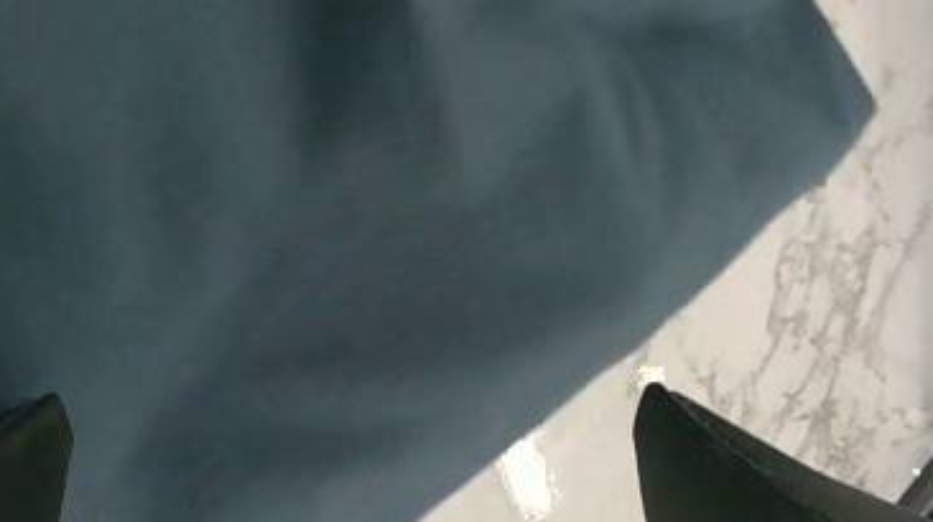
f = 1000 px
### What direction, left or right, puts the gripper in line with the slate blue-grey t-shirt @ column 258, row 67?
left

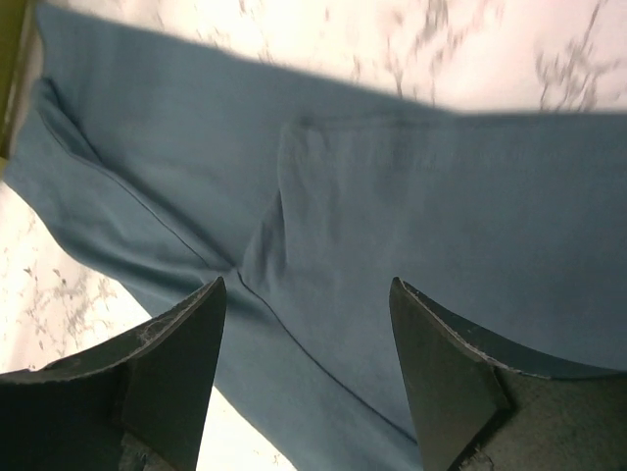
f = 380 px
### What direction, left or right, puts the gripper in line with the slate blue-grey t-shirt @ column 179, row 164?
left

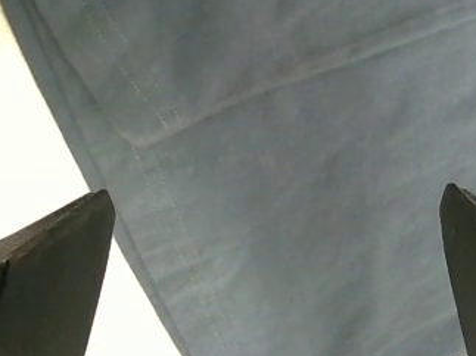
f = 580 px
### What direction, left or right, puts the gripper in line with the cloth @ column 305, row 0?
right

